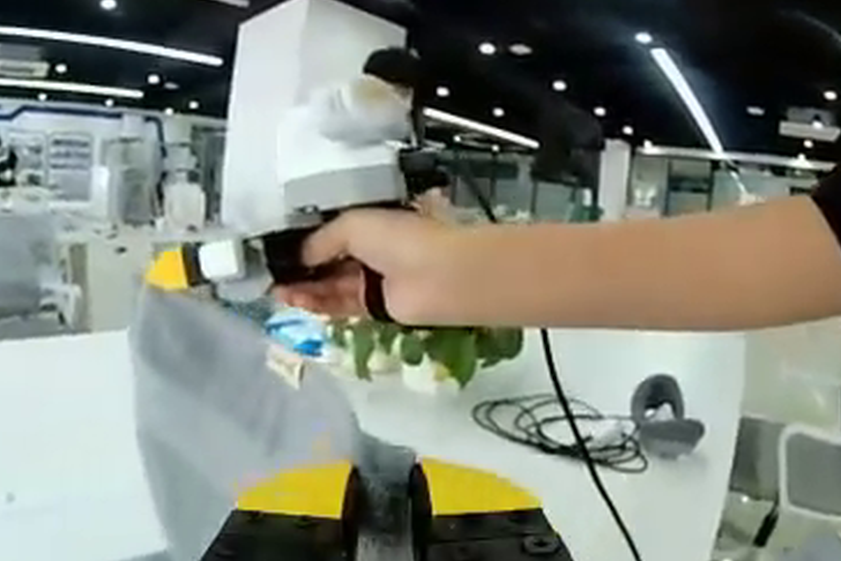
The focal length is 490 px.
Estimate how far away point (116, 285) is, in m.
2.43
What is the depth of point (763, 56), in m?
3.44
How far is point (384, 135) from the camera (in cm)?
27.5
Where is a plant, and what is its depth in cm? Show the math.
Position in the image: (460, 349)
Endpoints: (348, 348), (512, 358)
Size in pixels = sqrt((512 - 348)^2 + (358 - 348)^2) = 164 px
True size ≈ 28.8 cm
Distance from the camera = focal length * true size / size in pixels = 490 * 28.8 / 164 = 86.0 cm
